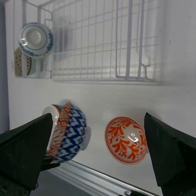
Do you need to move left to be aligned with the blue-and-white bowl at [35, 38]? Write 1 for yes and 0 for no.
1
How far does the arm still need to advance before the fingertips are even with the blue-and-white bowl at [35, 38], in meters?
0.369
